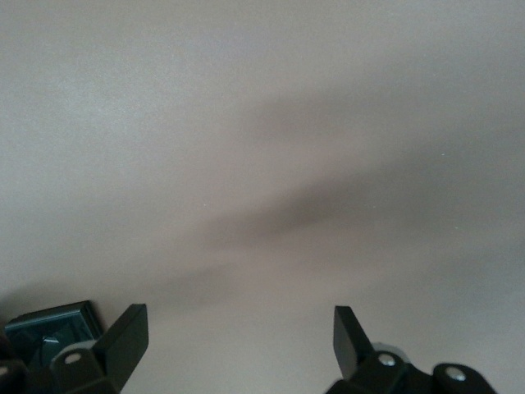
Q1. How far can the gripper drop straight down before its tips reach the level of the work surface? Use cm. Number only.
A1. 11.5

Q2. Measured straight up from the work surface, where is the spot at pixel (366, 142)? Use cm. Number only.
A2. 0.0

